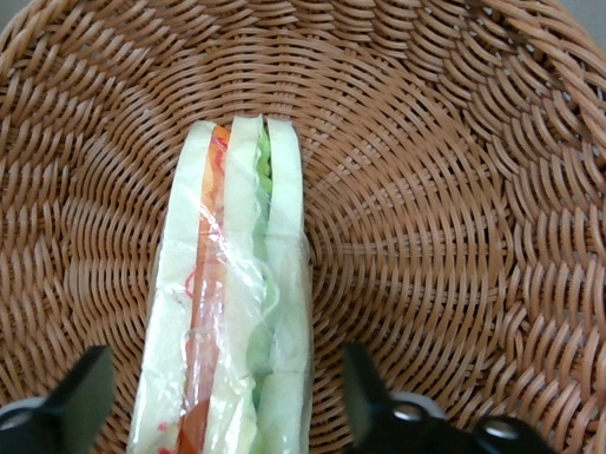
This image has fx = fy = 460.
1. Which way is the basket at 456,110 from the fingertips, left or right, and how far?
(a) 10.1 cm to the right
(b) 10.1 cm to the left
(a) 10.1 cm to the right
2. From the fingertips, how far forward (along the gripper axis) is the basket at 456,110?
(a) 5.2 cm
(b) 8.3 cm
(a) 5.2 cm
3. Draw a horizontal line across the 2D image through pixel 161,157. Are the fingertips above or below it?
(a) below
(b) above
(a) below
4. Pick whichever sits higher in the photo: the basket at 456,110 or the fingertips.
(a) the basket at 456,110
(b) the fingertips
(a) the basket at 456,110
